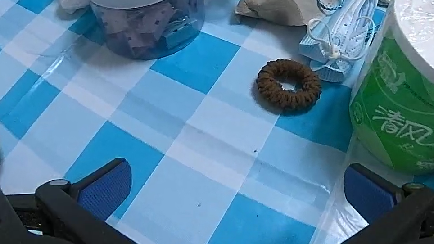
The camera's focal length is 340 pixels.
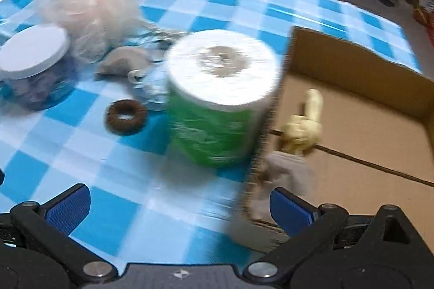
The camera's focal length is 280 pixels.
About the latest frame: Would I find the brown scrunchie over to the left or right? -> left
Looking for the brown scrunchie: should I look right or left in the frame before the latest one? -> right
